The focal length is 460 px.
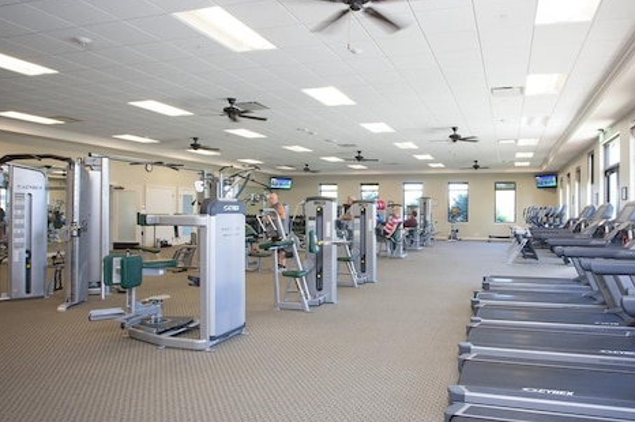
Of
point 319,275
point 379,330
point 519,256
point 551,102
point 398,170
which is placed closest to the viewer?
point 379,330

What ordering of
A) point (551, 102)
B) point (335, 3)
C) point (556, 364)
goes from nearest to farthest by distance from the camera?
point (556, 364) → point (335, 3) → point (551, 102)

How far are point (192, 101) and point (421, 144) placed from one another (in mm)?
6537

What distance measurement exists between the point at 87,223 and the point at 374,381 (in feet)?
16.4

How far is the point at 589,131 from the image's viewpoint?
870 cm

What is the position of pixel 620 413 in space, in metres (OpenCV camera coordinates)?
(1.53, 1.02, 2.25)

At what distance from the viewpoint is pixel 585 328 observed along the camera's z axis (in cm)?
390

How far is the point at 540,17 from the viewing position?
4.13 m

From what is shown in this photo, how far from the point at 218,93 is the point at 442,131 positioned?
5.24 m

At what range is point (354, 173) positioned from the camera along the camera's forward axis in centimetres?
2065

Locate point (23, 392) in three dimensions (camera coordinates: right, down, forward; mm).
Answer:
(-1920, 1192, 3326)

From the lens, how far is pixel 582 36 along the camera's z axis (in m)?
4.48

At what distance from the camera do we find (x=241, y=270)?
4.58m

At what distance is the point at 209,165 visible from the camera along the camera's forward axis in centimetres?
1685

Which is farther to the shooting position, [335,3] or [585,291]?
[585,291]

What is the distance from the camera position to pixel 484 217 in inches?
751

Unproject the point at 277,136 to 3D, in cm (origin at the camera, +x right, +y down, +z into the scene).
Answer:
(-94, -181, 1129)

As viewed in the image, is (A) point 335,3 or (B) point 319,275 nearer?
(A) point 335,3

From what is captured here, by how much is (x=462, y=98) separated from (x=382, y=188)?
13457 millimetres

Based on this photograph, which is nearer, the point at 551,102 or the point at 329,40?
the point at 329,40

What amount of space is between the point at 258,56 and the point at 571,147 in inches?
353

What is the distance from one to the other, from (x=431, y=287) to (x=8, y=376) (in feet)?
17.1

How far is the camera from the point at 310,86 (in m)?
6.77
